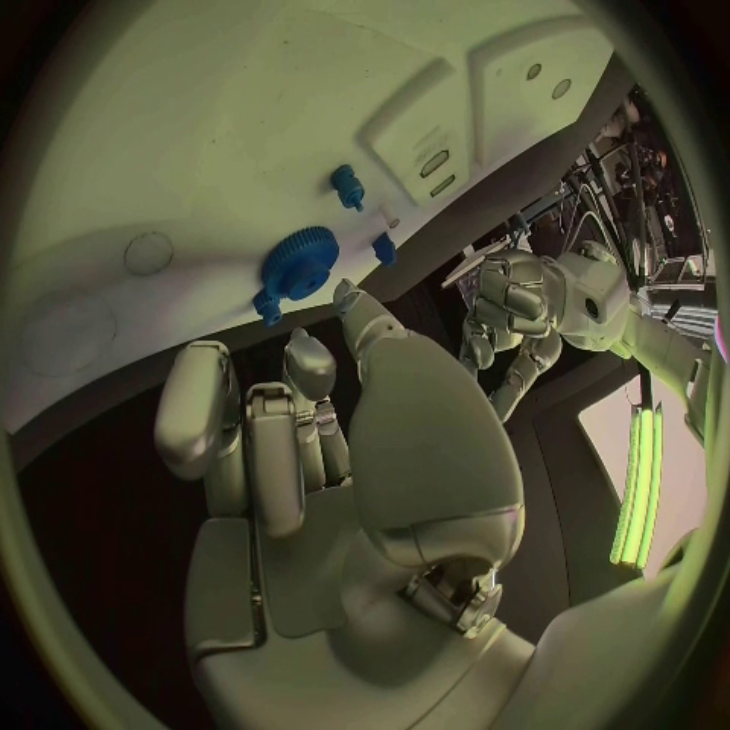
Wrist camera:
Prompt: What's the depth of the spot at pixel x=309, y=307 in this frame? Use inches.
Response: about 11.0 in

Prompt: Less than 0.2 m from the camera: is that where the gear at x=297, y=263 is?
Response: yep

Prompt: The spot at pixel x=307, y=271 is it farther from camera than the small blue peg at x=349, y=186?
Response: yep

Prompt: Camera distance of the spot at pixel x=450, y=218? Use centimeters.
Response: about 24.5 cm

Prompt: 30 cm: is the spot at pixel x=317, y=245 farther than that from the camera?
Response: nope

